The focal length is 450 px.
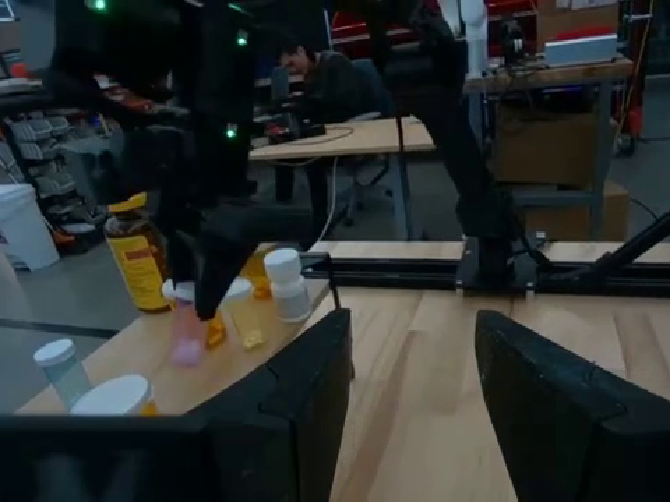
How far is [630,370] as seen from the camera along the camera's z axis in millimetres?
502

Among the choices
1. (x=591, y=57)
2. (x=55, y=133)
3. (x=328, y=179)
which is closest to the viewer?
(x=591, y=57)

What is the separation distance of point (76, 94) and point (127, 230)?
0.25 m

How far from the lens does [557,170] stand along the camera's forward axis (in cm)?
243.1

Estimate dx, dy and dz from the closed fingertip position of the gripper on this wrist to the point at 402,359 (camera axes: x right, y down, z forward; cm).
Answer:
(7.2, 12.7, 50.0)

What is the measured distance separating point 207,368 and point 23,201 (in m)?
3.92

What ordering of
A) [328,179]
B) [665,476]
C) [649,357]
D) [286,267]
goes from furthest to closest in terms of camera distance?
[328,179] > [649,357] > [286,267] > [665,476]

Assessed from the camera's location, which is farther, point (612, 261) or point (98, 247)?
point (98, 247)

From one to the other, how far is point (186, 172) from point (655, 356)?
56.3 cm

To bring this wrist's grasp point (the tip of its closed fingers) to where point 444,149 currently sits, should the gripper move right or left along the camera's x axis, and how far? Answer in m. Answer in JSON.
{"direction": "right", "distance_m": 0.120}

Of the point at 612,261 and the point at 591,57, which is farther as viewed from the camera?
the point at 591,57

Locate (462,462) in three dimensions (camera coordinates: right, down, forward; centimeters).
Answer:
(12.9, 21.3, 44.0)

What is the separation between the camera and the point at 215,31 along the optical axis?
289 millimetres

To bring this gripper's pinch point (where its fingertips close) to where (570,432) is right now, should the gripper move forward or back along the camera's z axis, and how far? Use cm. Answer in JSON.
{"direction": "back", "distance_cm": 4.5}

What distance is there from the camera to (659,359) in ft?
1.67

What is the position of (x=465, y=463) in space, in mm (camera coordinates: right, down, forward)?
(131, 213, 437)

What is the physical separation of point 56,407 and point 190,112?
0.941ft

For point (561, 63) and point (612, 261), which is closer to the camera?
point (612, 261)

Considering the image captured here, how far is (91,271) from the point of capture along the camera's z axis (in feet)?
11.79

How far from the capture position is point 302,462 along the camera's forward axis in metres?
0.06

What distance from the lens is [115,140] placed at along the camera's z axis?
0.904ft

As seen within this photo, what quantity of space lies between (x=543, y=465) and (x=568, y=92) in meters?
2.81

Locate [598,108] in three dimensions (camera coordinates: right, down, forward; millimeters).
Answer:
(1374, -749, 2225)

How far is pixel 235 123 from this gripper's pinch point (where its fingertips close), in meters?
0.24

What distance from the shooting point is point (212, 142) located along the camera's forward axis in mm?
305

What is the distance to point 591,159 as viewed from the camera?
2359mm

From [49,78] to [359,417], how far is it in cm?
43.3
